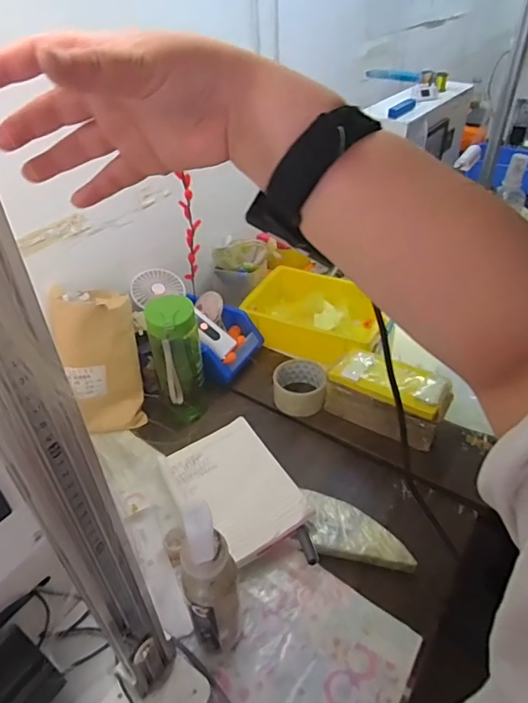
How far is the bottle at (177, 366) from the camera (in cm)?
68.7
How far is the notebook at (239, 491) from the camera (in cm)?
63.0
